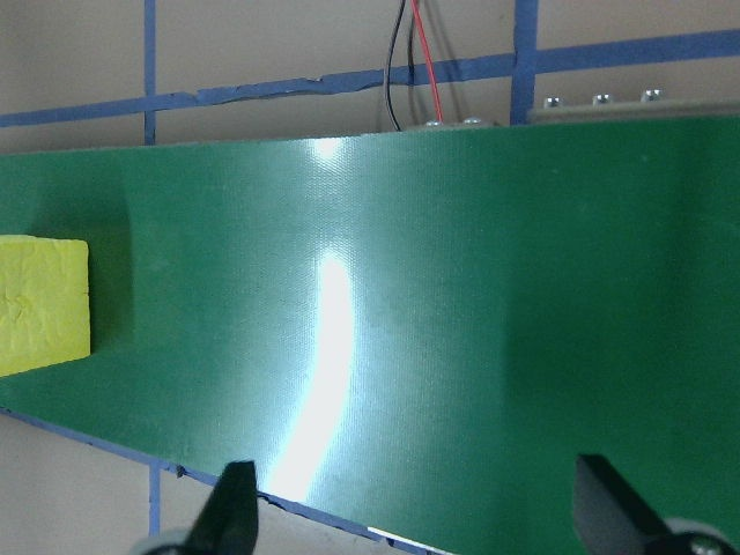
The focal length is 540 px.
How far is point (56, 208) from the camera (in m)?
0.282
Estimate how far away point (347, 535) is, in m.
0.299
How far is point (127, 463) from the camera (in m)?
0.381
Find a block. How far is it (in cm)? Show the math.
Pixel: (41, 303)
Opposite edges: (45, 238), (45, 365)
Apparent span = 365 - 238 = 127 px
Physical span ≈ 6.2 cm
Distance = focal length * physical span / apparent span = 540 * 6.2 / 127 = 26.4 cm
